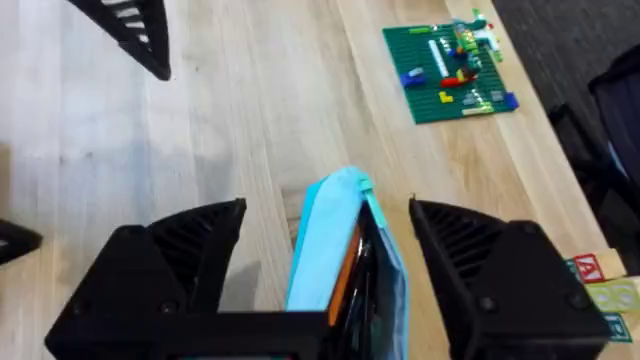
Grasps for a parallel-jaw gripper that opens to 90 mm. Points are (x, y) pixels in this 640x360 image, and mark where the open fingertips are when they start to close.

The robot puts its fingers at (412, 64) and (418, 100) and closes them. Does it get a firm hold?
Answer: Yes

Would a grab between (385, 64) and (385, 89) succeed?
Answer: No

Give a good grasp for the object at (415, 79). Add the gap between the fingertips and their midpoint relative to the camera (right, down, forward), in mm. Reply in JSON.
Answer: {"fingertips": [[411, 67], [413, 97]], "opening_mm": 49, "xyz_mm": [123, -129, 510]}

